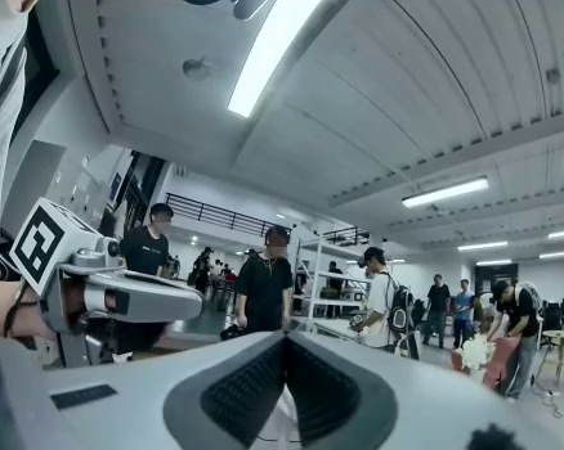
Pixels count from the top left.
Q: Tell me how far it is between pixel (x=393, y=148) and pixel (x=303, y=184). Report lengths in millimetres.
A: 1693
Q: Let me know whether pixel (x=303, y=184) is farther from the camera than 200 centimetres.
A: Yes
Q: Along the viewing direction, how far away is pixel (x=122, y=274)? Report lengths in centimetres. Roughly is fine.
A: 18
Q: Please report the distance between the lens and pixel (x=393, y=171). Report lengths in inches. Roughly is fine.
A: 101
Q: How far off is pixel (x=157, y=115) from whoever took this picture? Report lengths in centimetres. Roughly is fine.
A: 217
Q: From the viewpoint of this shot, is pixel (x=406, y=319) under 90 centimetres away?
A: No
